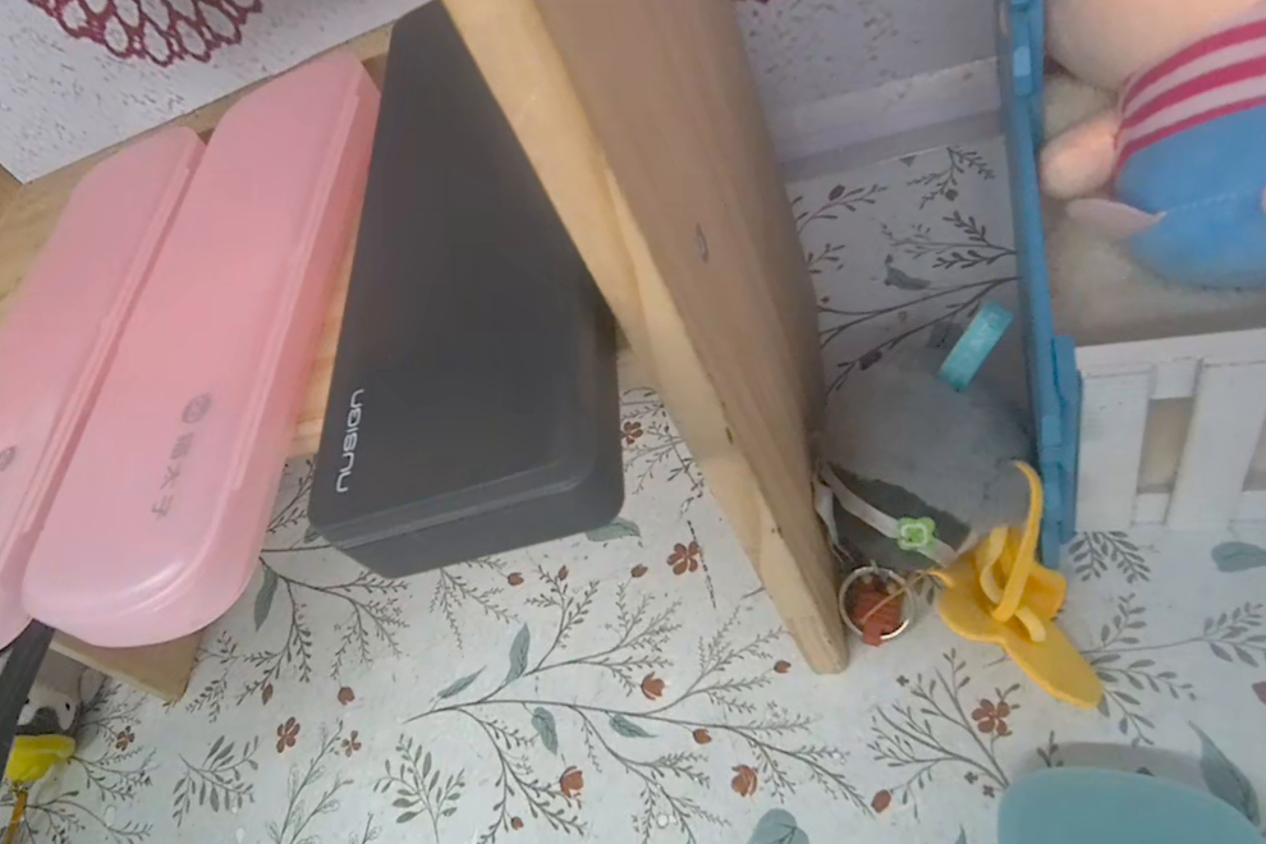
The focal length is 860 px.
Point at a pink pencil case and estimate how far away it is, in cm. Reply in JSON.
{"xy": [142, 563], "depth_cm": 22.3}
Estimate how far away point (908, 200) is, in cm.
47.1
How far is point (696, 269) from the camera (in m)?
0.219
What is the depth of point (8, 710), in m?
0.302
